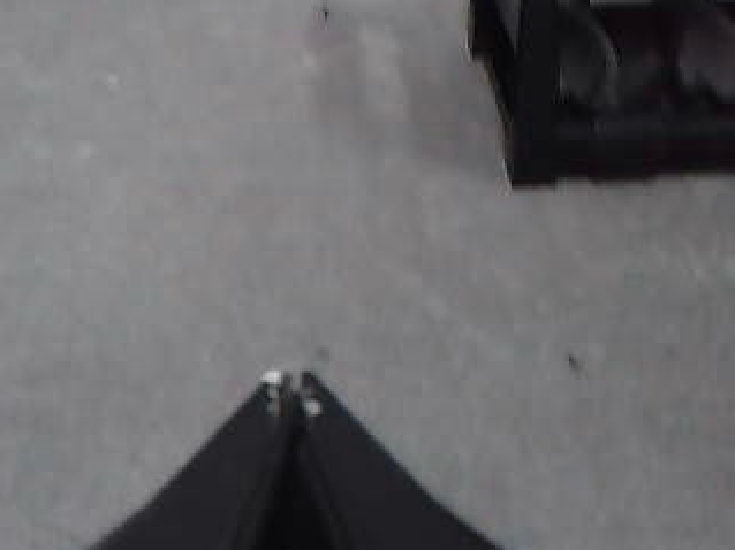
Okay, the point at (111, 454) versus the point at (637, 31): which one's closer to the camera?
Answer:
the point at (111, 454)
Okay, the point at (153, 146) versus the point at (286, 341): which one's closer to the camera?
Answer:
the point at (286, 341)
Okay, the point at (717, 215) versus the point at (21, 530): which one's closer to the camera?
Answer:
the point at (21, 530)
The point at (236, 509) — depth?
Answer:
roughly 96 millimetres
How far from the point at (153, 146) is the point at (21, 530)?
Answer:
roughly 187 millimetres
